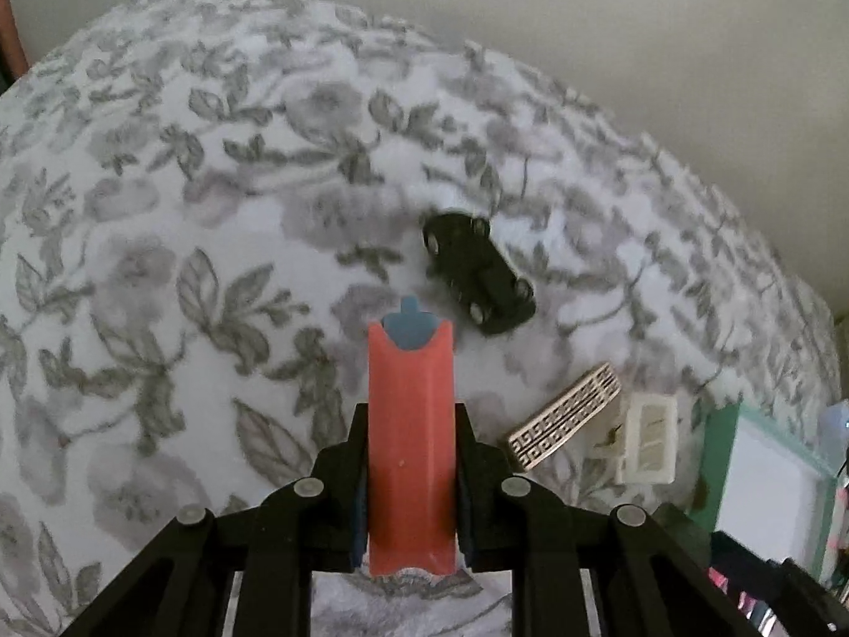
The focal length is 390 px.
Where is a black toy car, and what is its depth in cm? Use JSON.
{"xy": [495, 298], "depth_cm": 18.4}
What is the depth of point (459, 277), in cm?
19.1
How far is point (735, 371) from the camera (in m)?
0.228
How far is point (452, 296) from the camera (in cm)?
21.0
